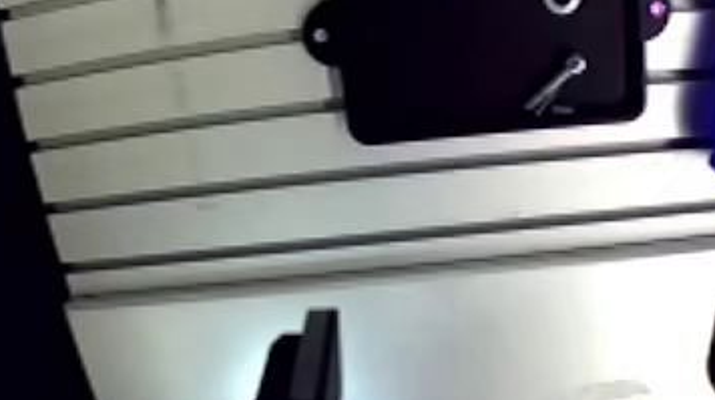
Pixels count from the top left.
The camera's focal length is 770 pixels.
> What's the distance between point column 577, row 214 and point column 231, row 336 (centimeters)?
27.2 centimeters
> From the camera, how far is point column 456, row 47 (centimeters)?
48.9 centimeters
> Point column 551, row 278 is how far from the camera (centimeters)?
54.6 centimeters
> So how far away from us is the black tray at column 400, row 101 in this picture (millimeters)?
504 millimeters
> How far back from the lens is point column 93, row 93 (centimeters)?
51.9 centimeters
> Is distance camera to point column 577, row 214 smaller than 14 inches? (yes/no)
no
